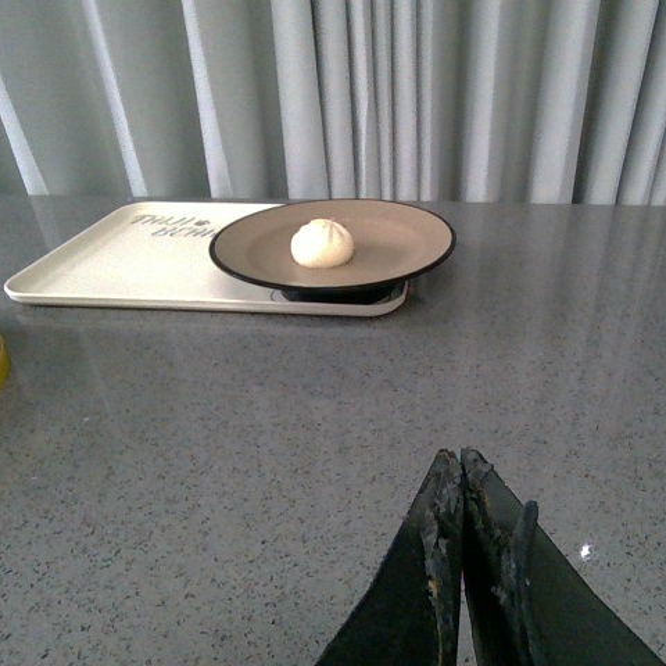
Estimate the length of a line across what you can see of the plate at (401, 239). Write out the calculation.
Real size ≈ 21.9 cm
Edges: (211, 257), (455, 235)
Size in pixels = √((455 - 211)² + (257 - 235)²) = 245 px
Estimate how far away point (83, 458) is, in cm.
33.6
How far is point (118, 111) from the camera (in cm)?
72.6
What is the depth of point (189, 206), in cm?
73.0
